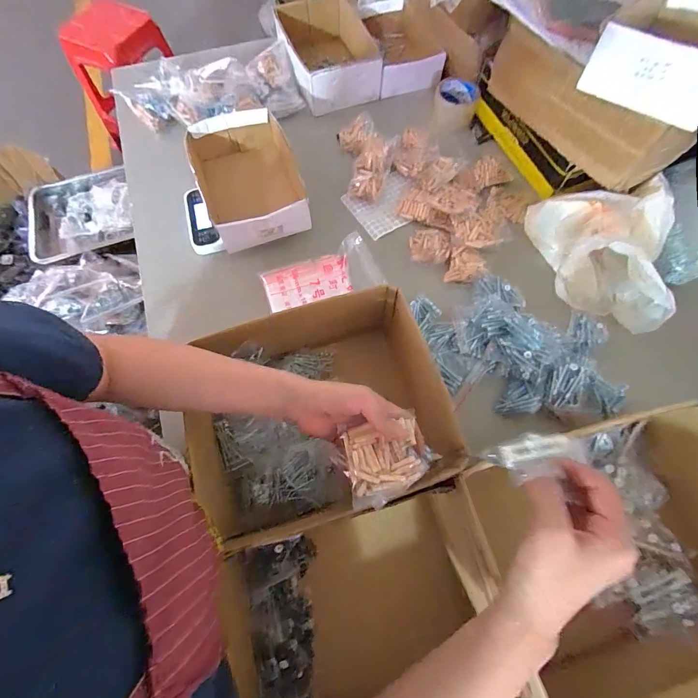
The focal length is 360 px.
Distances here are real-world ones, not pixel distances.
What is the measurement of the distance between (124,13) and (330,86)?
1416 millimetres

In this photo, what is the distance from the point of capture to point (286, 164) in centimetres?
73.9

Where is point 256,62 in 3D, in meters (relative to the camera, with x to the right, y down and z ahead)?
(-0.203, -0.627, 0.791)

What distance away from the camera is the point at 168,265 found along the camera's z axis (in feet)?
2.145

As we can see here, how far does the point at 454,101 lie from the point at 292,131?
362 millimetres

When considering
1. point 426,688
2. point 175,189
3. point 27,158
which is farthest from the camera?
point 27,158

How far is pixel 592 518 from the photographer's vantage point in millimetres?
278

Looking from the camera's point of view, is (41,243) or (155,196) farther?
(41,243)

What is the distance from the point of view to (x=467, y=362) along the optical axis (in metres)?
0.567

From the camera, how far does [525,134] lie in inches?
26.90

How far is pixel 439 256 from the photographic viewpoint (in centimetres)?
64.4

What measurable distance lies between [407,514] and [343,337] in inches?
11.03

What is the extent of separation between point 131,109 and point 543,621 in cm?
106.2

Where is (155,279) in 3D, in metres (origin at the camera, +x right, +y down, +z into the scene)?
(-0.343, -0.123, 0.642)

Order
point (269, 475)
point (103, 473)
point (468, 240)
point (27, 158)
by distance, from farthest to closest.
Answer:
point (27, 158)
point (468, 240)
point (269, 475)
point (103, 473)

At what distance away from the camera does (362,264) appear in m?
0.671

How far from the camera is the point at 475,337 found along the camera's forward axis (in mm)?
573

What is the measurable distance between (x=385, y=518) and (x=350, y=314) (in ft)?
0.996

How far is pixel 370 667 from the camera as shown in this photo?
431 mm

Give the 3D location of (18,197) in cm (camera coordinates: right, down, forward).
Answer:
(-120.4, -55.2, 131.6)

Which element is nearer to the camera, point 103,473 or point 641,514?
point 103,473

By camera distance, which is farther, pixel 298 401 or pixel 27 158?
pixel 27 158

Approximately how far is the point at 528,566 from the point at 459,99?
0.885 m
